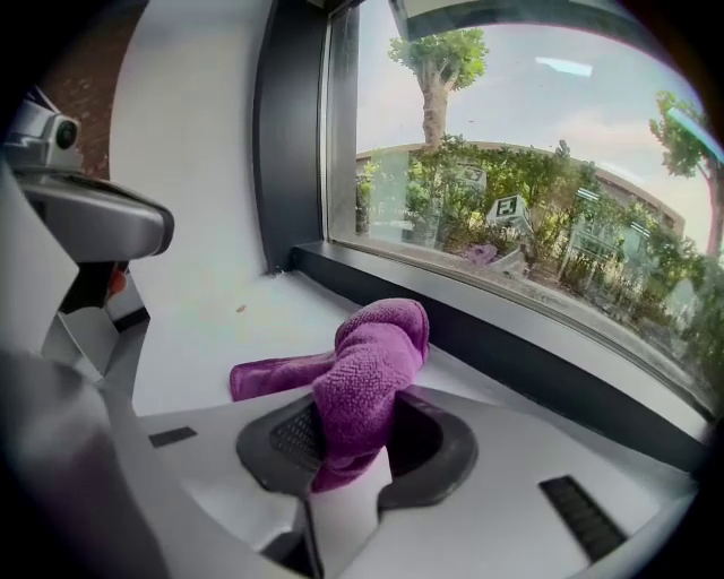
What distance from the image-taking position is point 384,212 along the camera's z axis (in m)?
0.254

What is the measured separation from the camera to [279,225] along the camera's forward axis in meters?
0.272

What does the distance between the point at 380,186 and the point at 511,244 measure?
201 mm

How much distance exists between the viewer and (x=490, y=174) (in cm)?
13.8

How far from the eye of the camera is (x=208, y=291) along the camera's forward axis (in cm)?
25.3

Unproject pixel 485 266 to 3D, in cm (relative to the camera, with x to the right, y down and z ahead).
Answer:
(14.8, -3.2, 17.4)

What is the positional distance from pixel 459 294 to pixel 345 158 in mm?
301

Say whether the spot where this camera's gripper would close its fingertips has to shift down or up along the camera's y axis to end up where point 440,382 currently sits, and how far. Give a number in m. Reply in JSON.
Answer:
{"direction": "down", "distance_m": 0.023}

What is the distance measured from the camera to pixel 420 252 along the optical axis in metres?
0.230

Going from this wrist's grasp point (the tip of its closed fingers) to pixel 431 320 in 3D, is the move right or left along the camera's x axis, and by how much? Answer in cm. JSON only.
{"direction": "right", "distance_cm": 7.4}

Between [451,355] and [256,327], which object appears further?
[256,327]

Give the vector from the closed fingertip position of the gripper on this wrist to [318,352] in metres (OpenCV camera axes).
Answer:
(-0.035, 0.006, 0.055)

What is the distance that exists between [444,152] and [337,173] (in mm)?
204

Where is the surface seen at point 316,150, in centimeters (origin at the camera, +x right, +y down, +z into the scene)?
(-8.1, -26.1, 25.4)

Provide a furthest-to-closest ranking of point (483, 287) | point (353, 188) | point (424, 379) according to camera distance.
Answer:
point (353, 188) > point (483, 287) > point (424, 379)

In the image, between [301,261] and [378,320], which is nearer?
[378,320]

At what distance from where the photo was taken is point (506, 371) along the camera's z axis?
110mm

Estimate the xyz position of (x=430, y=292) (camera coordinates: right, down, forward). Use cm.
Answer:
(6.7, -0.1, 15.5)

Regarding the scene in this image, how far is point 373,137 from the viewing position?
214 mm

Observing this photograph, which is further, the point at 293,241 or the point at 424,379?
the point at 293,241

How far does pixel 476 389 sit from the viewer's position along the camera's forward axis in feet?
0.383

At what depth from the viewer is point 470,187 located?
15.9 cm

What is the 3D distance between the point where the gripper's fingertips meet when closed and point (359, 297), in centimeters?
12.0

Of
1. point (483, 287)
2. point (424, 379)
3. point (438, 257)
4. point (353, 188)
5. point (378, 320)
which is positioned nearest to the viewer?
point (378, 320)

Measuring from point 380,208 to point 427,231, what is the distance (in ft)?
0.287

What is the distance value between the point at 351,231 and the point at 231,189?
22.9 cm

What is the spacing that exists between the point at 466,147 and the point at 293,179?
0.869 feet
